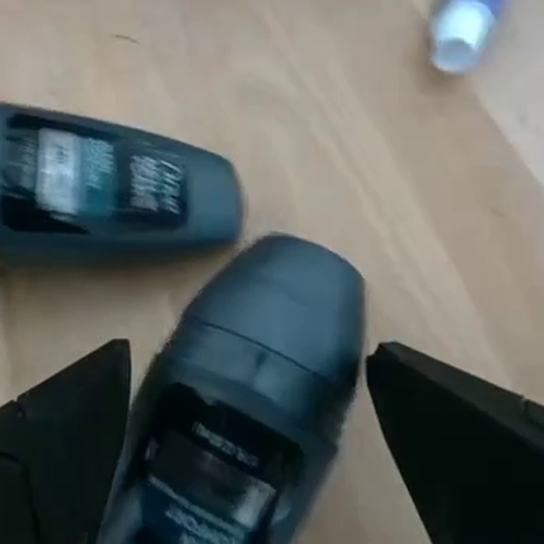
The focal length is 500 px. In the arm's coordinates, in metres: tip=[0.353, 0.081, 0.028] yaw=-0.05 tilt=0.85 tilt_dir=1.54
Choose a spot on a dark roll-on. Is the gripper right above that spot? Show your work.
Dark roll-on: pixel (234, 408)
Where the gripper would land: (246, 359)
Offset right in the image ~ -0.003 m
Offset up in the image ~ -0.013 m
Image right, in the arm's axes = (cos(yaw), sin(yaw)) = (cos(-0.05), sin(-0.05)) = (0.999, -0.050)
Image up, in the arm's axes = (-sin(yaw), cos(yaw)) = (0.050, 0.999)
Move = offset right * image right + offset up * image up = -0.003 * (0.999, -0.050) + (-0.013) * (0.050, 0.999) = (-0.004, -0.013) m
Target = tip + move = (0.353, 0.081) + (-0.004, -0.013) = (0.349, 0.068) m
Distance to move = sqrt((-0.004)**2 + (-0.013)**2) = 0.014 m
Lined up (within 0.02 m)? 0.014 < 0.02, so yes
